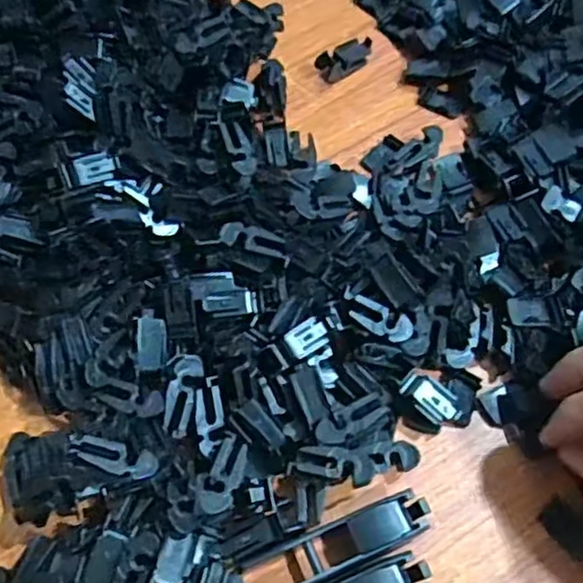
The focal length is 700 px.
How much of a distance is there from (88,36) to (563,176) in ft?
0.696

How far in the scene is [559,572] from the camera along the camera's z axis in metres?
0.242

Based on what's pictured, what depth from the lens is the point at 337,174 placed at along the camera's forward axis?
311mm

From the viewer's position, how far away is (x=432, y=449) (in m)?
0.262

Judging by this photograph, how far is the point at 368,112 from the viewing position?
330mm

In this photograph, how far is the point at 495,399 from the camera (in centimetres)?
26.5

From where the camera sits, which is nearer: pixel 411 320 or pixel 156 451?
pixel 156 451

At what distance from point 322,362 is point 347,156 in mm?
104

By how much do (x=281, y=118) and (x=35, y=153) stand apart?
0.109 m

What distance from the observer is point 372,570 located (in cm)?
22.8

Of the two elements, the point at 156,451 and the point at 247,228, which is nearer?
the point at 156,451

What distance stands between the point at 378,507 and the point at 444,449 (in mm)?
40

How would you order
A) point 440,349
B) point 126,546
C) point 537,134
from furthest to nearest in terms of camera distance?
point 537,134 > point 440,349 > point 126,546

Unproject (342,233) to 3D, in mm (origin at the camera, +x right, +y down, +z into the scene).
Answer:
(21, -24, 293)

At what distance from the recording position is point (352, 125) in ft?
1.071

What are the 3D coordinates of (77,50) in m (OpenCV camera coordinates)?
(-0.092, -0.103, 0.300)

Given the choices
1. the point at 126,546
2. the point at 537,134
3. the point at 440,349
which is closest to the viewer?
the point at 126,546

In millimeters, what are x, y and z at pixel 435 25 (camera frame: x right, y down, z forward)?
(69, -127, 338)

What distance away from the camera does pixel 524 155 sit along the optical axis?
29.4 cm

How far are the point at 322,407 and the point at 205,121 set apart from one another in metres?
0.131

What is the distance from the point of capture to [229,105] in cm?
31.2

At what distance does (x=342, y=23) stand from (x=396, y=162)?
0.091m

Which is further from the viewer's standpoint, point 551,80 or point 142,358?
point 551,80
